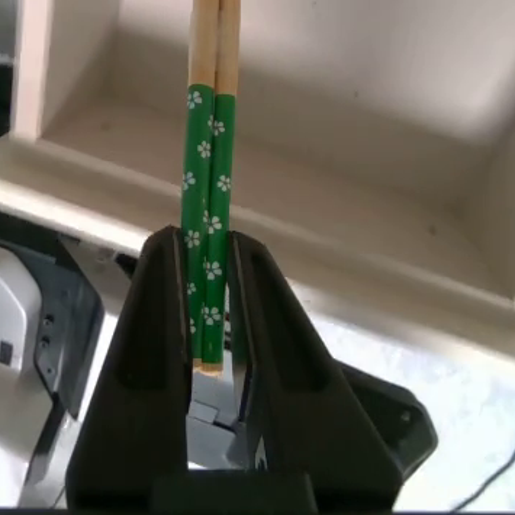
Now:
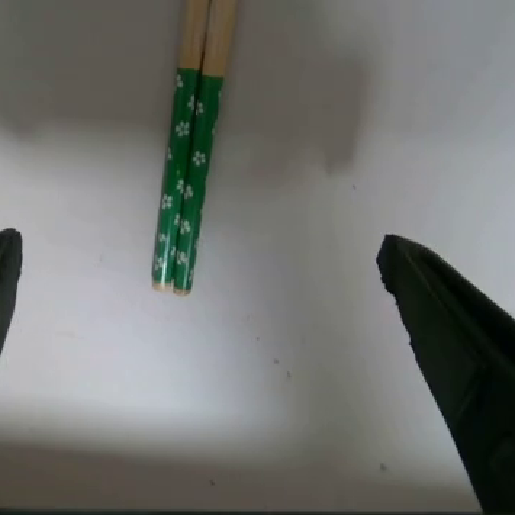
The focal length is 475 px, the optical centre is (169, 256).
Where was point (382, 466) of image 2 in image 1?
[356, 106]
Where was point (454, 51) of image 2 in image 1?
out of view
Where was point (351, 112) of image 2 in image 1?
out of view
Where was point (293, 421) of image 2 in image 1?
[313, 64]
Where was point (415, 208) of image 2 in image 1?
out of view
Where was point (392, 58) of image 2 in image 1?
out of view
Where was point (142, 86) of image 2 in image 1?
out of view
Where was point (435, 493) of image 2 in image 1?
[382, 134]
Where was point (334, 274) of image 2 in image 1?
out of view
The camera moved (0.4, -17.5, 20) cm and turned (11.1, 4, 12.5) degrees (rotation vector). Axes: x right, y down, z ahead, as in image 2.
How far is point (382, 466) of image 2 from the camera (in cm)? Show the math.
In image 1: (356, 106)
Lens distortion: small
With the camera's turn undone = (356, 106) rotated by (-11.1, -4, -12.5) degrees = (287, 174)
Shift in y = 174 - 466 = -292 px
Pixels from centre = 174 - 256 = -82 px
Depth = (focal length * move down - pixels from centre * move ahead) / shift = (475 * (-17.5) - (-82) * 20) / (-292) = (-8312.5 - (-1640)) / (-292) = -6672.5 / (-292) = 22.9 cm
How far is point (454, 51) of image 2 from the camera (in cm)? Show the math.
In image 1: out of view, so can't triangulate
Estimated depth ~ 15.4 cm
